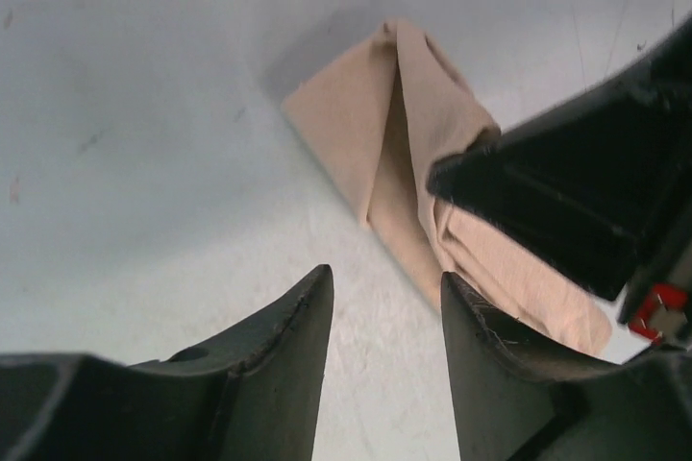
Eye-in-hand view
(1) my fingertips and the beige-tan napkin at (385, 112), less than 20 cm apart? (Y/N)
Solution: Y
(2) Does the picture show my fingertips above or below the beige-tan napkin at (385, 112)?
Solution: below
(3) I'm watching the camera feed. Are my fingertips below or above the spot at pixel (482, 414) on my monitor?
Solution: above
